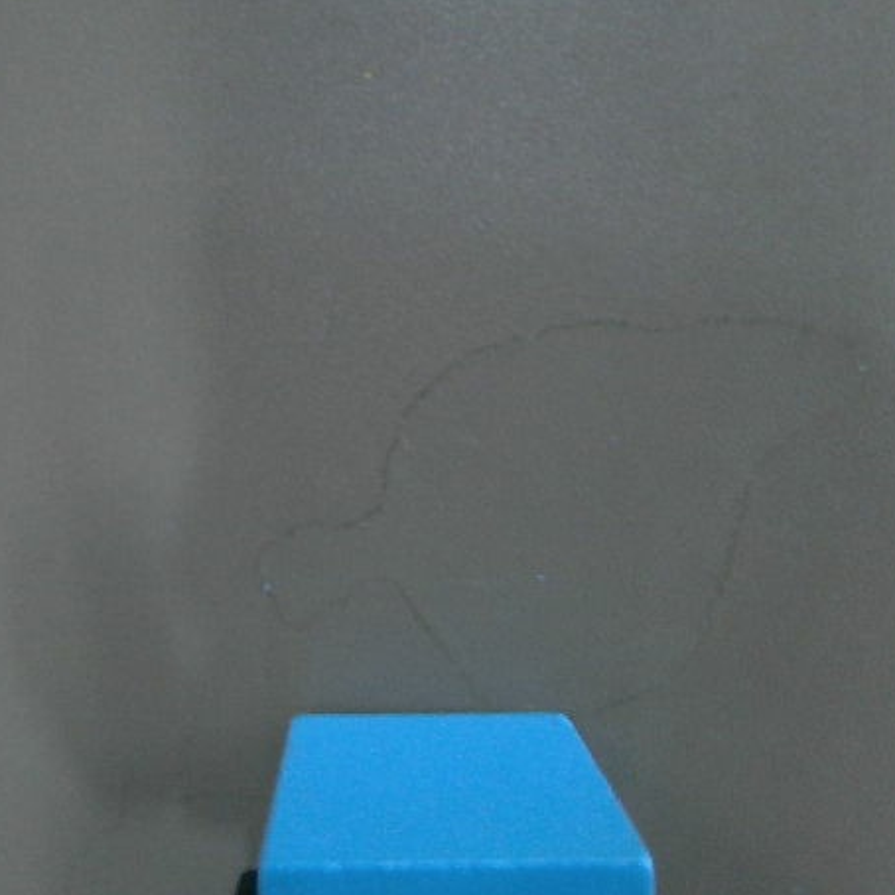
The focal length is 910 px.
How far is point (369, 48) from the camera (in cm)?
16.0
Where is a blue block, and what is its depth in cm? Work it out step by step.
Position in the image: (444, 803)
Endpoints: (273, 805), (619, 805)
Size in the image = 619 - 273 = 346 px
Physical size ≈ 4.7 cm
Distance = focal length * physical size / size in the image = 910 * 4.7 / 346 = 12.4 cm
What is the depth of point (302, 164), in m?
0.162
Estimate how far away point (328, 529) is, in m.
0.165
